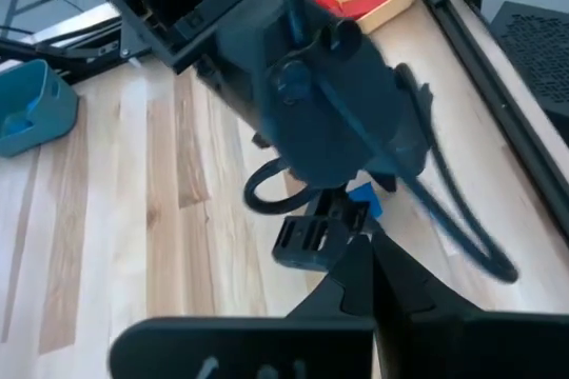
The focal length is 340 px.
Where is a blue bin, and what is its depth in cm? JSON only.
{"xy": [25, 87], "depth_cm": 50.6}
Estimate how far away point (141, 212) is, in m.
0.406
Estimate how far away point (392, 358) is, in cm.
7.4
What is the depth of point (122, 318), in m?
0.356
